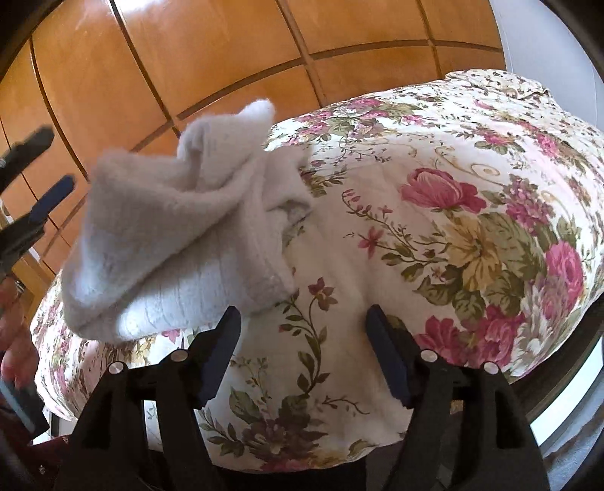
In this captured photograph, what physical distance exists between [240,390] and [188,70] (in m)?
0.647

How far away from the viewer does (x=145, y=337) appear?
149 mm

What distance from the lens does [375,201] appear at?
0.523 ft

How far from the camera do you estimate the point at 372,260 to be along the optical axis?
0.128m

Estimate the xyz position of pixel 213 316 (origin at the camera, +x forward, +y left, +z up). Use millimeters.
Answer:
(124, 51, -37)

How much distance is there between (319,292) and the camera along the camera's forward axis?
127 millimetres

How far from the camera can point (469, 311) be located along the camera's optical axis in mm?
92

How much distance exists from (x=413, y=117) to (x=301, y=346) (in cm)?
34.2

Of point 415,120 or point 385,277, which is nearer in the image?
point 385,277

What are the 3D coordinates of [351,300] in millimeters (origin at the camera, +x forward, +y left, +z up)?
(119, -26, -25)

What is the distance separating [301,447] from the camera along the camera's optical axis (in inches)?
3.38

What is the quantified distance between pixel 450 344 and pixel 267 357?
0.095 meters

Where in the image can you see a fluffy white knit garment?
(170, 234)

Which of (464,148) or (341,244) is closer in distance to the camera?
(341,244)

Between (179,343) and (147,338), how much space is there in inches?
1.69

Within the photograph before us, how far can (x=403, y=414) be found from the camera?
0.079 metres

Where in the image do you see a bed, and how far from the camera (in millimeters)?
(434, 234), 124 millimeters

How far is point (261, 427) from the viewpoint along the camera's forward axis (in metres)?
0.097

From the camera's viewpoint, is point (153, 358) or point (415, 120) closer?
point (153, 358)
